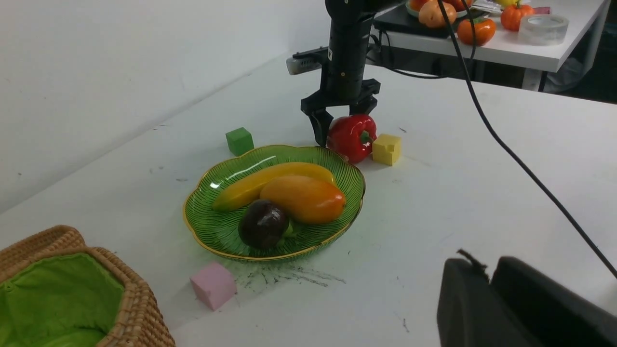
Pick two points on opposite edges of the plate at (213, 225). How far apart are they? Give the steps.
Physical span ≈ 23.3 cm
Edges: (184, 203), (362, 203)
Apparent span = 362 - 184 = 178 px
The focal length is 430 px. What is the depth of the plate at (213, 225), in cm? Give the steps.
Distance from the camera = focal length * physical span / apparent span = 430 * 23.3 / 178 = 56.3 cm
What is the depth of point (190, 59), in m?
0.86
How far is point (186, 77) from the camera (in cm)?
87.3
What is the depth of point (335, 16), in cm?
54.4
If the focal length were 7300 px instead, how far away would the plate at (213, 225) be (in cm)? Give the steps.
Distance from the camera = focal length * physical span / apparent span = 7300 * 23.3 / 178 = 955.6 cm
